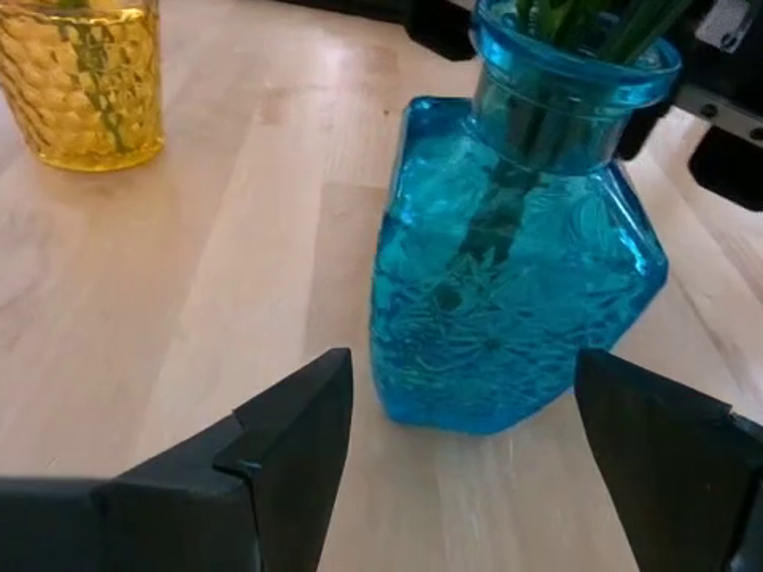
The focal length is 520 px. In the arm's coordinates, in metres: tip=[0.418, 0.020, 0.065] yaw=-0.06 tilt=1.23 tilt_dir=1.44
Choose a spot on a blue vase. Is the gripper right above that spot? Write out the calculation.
Blue vase: at (511, 272)
Spot straight below the gripper: (408, 533)
Gap right in the picture: about 0.010 m
Gap up in the picture: about 0.027 m
Picture right, in the arm's axes = (cos(yaw), sin(yaw)) = (cos(-0.06), sin(-0.06)) = (0.998, -0.060)
Picture up, in the arm's axes = (-sin(yaw), cos(yaw)) = (0.060, 0.998)
Move = gap right * picture right + gap up * picture up = 0.010 * (0.998, -0.060) + 0.027 * (0.060, 0.998) = (0.012, 0.026) m
Goal = tip + move = (0.418, 0.020) + (0.012, 0.026) = (0.430, 0.046) m
Length of the move = sqrt(0.012^2 + 0.026^2) = 0.029 m
Lined up (within 0.02 m)? 0.029 >= 0.02, so no
